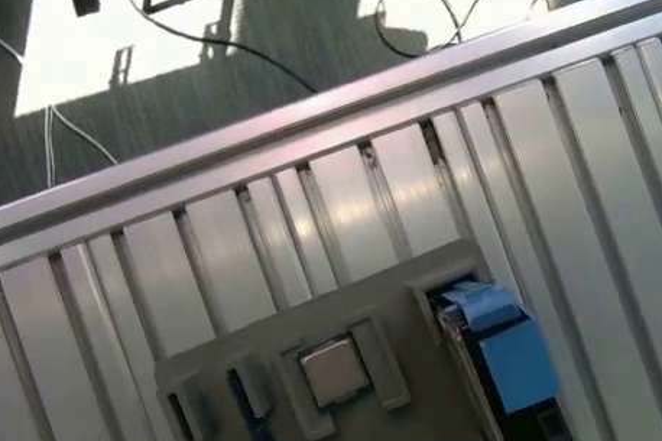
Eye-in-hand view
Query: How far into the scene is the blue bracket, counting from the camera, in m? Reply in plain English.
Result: 0.188 m, roughly.
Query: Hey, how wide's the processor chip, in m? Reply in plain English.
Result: About 0.032 m, judging by the image.
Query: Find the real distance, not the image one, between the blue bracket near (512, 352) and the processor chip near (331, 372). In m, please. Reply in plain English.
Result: That's roughly 0.163 m.
